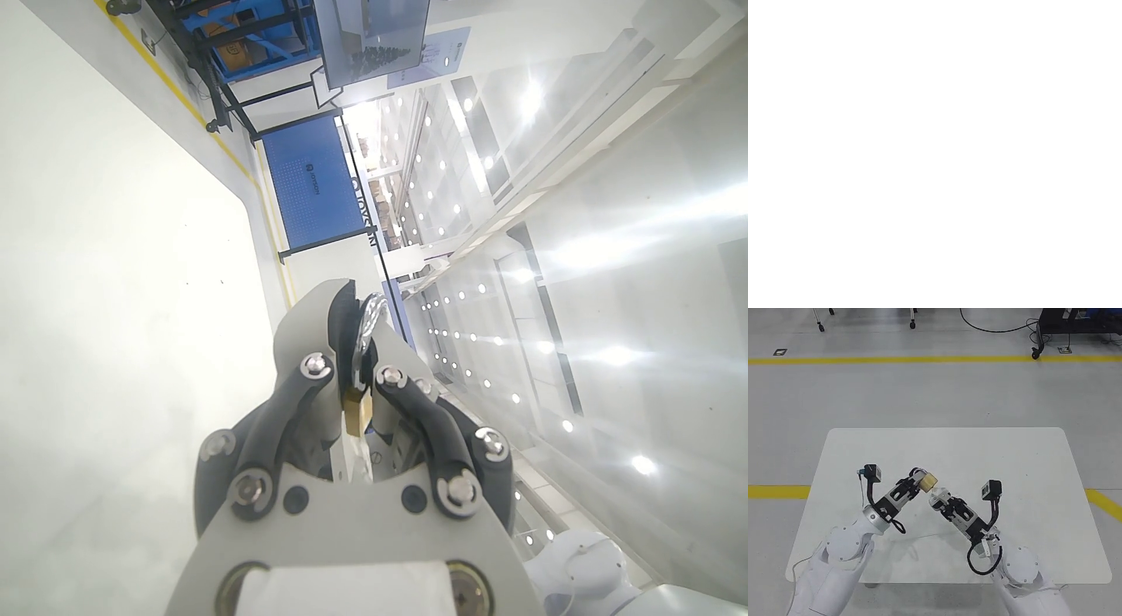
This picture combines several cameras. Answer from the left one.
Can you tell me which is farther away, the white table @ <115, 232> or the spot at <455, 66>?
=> spot at <455, 66>
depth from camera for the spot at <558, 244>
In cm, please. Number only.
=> 350.6
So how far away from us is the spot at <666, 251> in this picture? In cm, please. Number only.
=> 232.5
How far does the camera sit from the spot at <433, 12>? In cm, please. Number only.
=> 238.7
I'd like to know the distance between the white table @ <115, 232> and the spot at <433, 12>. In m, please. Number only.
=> 3.499
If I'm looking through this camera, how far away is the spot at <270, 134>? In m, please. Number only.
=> 3.282
